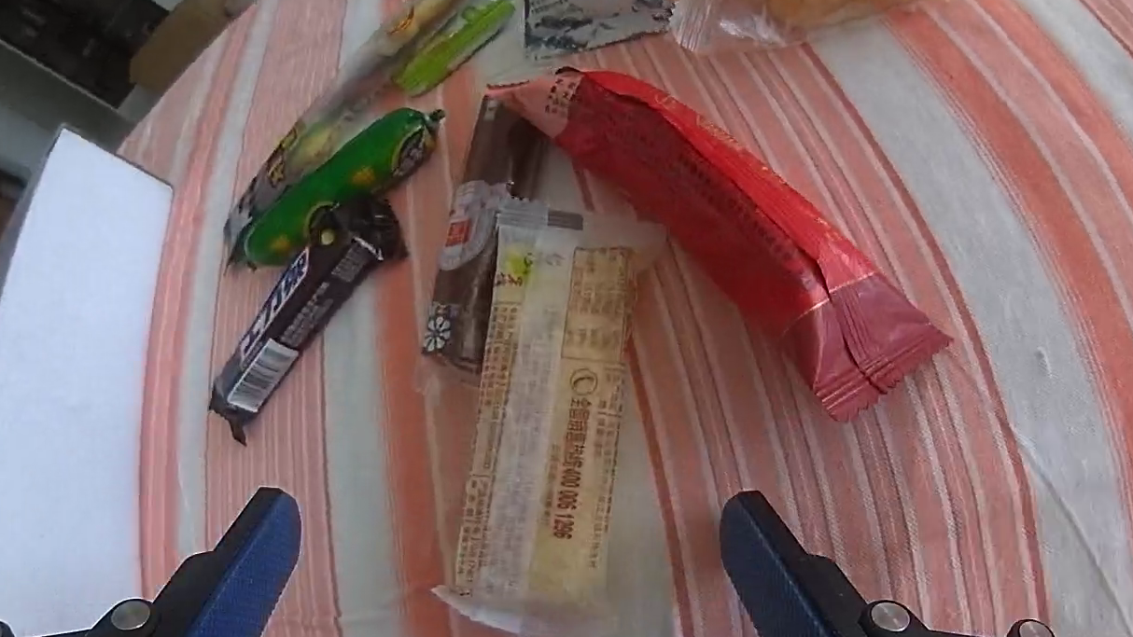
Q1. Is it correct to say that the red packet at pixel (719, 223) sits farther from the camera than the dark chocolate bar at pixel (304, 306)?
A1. no

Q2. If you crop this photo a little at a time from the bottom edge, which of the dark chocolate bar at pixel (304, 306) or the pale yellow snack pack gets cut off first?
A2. the pale yellow snack pack

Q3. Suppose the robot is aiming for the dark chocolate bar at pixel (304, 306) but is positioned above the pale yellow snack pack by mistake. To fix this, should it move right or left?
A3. left

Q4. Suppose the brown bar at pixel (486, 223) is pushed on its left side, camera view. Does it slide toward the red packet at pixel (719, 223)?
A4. yes

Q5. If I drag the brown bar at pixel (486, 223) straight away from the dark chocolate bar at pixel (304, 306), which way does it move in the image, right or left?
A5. right

